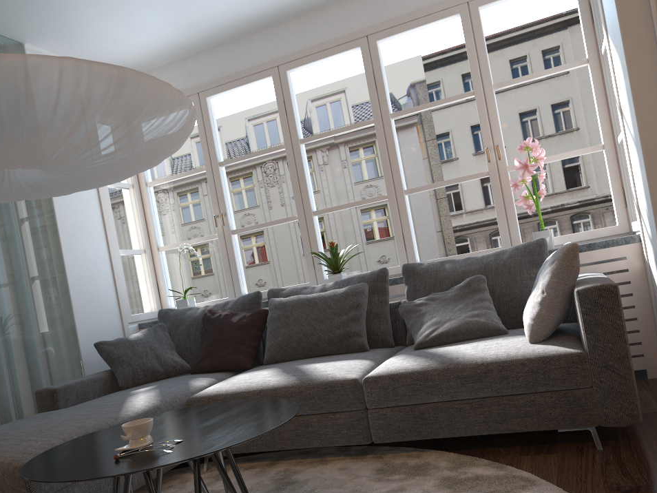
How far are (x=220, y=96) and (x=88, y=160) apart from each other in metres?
39.1

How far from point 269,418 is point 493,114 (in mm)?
2844

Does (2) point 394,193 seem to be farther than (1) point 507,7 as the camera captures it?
No

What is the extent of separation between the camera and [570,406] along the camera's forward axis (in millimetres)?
2398

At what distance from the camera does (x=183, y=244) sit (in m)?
4.64

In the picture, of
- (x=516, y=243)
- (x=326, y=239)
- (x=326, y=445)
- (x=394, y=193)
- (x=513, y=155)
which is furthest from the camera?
(x=326, y=239)

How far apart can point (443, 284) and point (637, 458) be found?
1418 millimetres

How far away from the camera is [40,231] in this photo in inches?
154

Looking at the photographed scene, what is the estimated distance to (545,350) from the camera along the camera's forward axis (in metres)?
2.50

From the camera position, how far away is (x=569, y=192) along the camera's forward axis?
176ft

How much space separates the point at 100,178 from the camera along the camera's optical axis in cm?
258

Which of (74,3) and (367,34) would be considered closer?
(74,3)

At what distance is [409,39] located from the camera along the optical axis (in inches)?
1097

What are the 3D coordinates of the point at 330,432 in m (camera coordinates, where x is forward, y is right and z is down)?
(2.76, 0.01, 0.86)

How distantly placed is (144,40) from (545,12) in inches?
954

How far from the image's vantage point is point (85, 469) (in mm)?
1572

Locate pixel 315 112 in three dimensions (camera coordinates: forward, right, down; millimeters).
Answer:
(62736, -1366, -13506)

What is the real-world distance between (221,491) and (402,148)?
58.4 m

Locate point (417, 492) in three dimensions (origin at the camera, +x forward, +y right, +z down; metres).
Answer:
(2.23, 0.34, 0.92)

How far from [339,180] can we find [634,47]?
5969 cm

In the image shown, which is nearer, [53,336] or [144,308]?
[53,336]

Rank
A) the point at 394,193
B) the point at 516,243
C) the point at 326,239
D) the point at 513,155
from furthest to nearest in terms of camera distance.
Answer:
1. the point at 326,239
2. the point at 513,155
3. the point at 394,193
4. the point at 516,243

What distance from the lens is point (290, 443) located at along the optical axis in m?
2.83
